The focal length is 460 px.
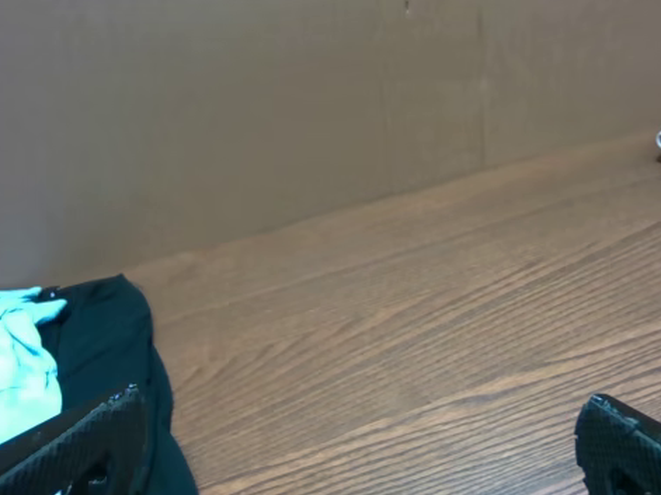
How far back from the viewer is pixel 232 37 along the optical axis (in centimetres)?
51.0

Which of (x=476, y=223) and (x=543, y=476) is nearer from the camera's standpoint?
(x=543, y=476)

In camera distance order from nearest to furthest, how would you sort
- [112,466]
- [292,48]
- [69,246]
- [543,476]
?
[112,466], [543,476], [292,48], [69,246]

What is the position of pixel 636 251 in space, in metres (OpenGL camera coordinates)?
(0.294, -0.004, -0.414)

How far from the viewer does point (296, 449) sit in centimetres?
30.2

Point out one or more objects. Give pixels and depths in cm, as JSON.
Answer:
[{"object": "brown cardboard wall", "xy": [265, 93], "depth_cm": 54.6}]

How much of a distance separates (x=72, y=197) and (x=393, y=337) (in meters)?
0.414

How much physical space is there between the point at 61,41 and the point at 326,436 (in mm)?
461

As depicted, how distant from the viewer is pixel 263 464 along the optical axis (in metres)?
0.298

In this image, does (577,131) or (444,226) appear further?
(577,131)

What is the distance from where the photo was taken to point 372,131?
1.971ft

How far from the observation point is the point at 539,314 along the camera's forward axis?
366 mm

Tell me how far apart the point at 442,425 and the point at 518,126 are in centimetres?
50.6

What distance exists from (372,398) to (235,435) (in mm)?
100

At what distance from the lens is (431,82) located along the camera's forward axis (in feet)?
1.930

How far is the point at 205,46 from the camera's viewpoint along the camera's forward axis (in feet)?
1.670

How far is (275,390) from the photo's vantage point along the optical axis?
356mm

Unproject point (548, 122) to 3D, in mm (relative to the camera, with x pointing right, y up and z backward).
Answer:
(326, 187, -659)
